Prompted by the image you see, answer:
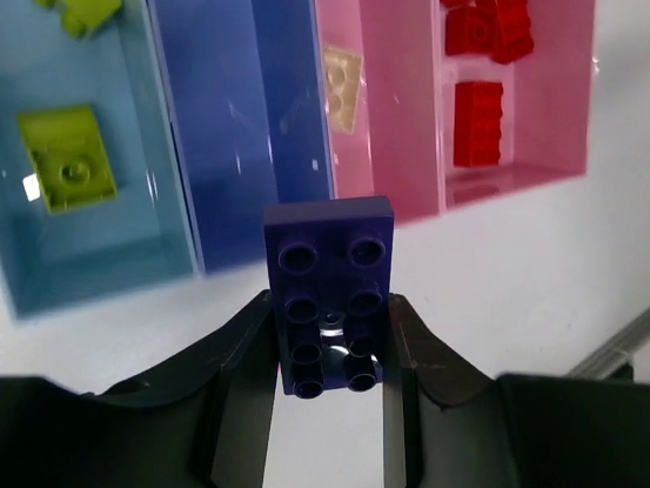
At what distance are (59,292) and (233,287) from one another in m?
0.111

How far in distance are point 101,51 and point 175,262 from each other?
11.3cm

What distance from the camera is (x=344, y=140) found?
0.316 metres

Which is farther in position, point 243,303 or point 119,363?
point 243,303

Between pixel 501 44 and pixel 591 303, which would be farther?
pixel 591 303

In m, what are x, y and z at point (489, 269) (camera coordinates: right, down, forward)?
(0.152, 0.024, 0.421)

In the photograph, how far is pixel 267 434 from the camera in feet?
0.413

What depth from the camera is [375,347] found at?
132mm

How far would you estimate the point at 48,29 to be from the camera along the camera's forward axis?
22.4 cm

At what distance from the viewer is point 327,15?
0.291 metres

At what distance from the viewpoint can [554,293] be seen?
1.580 ft

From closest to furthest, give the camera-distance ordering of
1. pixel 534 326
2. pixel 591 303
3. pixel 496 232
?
pixel 496 232 < pixel 534 326 < pixel 591 303

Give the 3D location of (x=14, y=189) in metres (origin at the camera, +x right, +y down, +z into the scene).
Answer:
(-0.151, -0.026, 0.229)

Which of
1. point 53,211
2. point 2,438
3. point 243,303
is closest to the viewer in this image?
point 2,438

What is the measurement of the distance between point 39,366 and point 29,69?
0.154m

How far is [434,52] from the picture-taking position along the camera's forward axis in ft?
0.837

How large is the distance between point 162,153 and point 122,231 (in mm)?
68

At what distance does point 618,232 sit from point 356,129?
382 millimetres

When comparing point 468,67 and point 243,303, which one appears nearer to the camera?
point 243,303

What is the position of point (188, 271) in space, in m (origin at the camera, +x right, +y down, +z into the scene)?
(-0.063, 0.012, 0.215)

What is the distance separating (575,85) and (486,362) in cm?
26.3

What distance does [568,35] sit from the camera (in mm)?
331

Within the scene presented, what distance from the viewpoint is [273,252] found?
11.2 cm
